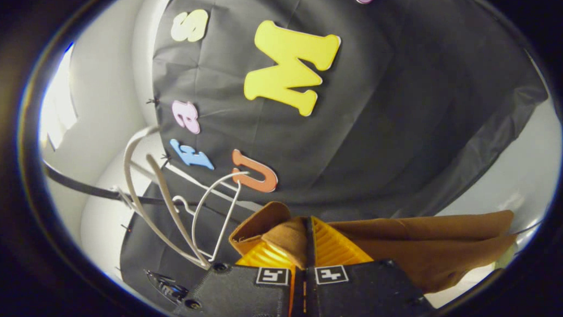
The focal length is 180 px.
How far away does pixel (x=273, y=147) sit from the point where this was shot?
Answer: around 798 mm
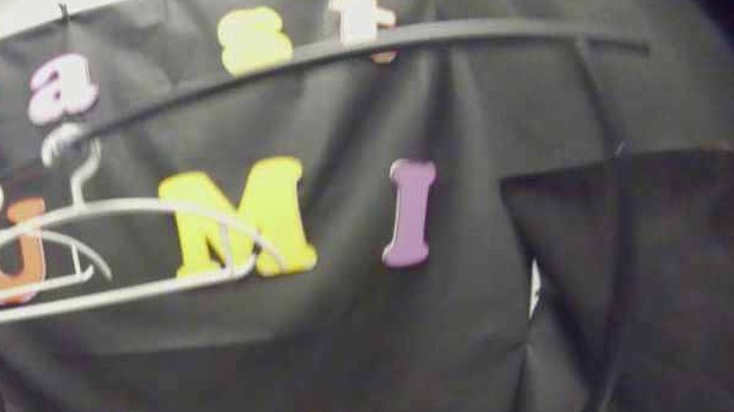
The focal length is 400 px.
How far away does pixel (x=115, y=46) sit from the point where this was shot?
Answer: around 867 mm
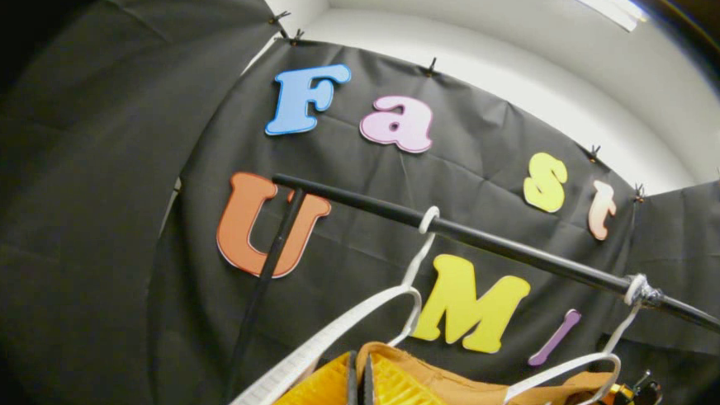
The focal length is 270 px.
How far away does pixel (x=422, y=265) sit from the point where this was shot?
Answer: around 649 mm
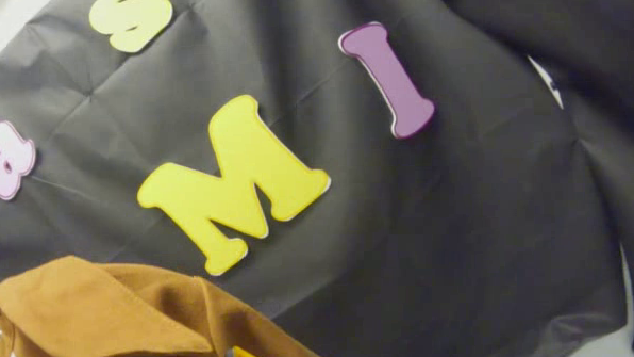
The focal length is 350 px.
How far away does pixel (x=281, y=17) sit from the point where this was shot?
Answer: around 779 mm
